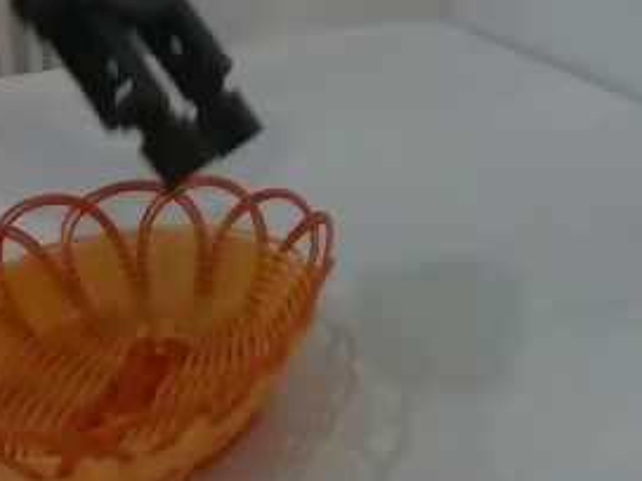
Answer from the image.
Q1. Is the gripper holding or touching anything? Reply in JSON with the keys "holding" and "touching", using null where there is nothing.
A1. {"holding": null, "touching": null}

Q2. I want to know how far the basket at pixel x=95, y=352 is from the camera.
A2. 434 mm

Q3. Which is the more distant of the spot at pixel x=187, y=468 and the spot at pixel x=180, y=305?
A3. the spot at pixel x=180, y=305

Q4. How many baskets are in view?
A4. Just one

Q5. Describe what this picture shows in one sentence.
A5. An orange woven basket with a looped red-orange rim sits on a white surface, with a blurry dark gripper above it.

